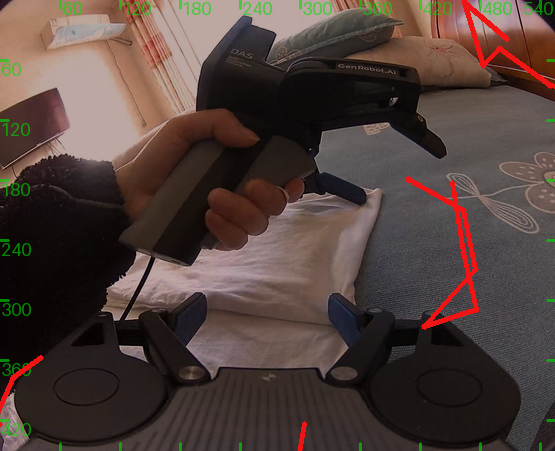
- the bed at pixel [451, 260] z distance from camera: 15 cm
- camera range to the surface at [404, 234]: 19 cm
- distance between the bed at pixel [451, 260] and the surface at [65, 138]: 238 cm
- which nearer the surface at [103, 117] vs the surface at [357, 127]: The surface at [357, 127]
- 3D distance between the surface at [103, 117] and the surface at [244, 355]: 257 cm
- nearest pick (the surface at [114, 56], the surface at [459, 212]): The surface at [459, 212]
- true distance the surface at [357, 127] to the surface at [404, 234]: 35 cm
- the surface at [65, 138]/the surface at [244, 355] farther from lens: The surface at [65, 138]
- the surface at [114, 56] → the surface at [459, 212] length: 315 cm
